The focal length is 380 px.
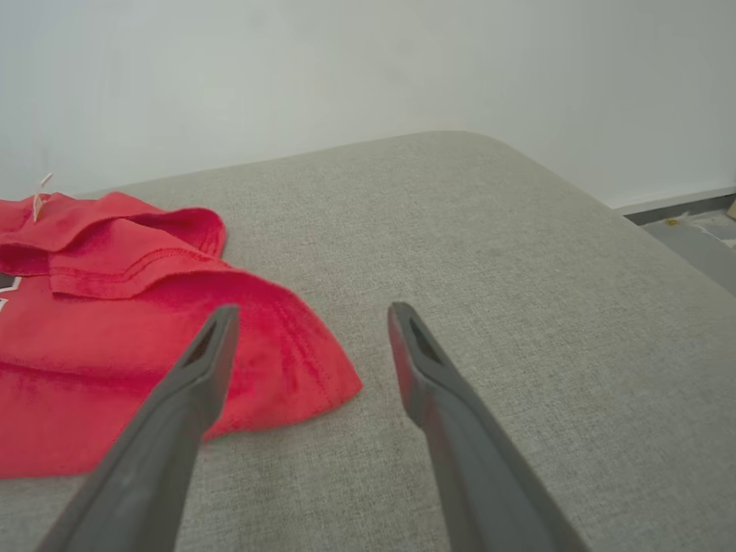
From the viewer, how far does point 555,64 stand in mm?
594

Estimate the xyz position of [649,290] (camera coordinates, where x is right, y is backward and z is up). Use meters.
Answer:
(0.164, -0.235, -0.009)

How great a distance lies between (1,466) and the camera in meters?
0.136

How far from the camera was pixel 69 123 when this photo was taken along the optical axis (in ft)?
1.424

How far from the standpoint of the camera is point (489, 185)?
1.085 ft

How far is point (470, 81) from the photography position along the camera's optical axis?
1.874ft

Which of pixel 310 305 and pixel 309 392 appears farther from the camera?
pixel 310 305

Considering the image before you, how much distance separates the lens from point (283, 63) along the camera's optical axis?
1.558ft

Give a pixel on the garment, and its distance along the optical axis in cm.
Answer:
[66,369], 16.1 cm

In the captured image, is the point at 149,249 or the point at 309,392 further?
the point at 149,249

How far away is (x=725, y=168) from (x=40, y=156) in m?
1.325

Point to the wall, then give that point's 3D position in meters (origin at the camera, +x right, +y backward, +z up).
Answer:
[296,70], at (-0.096, -0.486, 0.274)

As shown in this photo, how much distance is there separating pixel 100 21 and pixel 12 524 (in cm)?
49.7

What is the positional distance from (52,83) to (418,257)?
0.497m

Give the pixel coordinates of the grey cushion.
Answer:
[525,267]

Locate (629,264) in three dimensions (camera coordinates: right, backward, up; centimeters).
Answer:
(16.4, -25.3, 0.7)

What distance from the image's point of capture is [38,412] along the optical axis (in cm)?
15.2

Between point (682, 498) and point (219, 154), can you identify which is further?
point (219, 154)

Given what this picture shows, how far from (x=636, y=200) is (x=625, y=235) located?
72.8 centimetres

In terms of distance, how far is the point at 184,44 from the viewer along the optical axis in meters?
0.425
